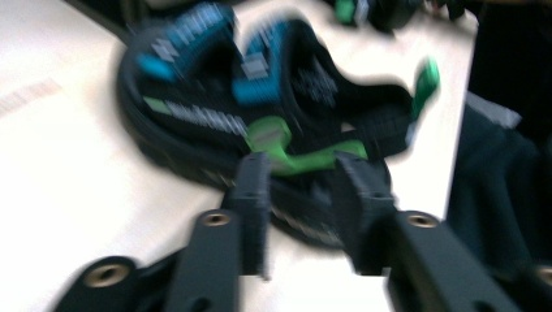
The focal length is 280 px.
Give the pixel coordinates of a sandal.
(261, 98)
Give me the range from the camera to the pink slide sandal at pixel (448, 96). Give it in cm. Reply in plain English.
I don't see a pink slide sandal.
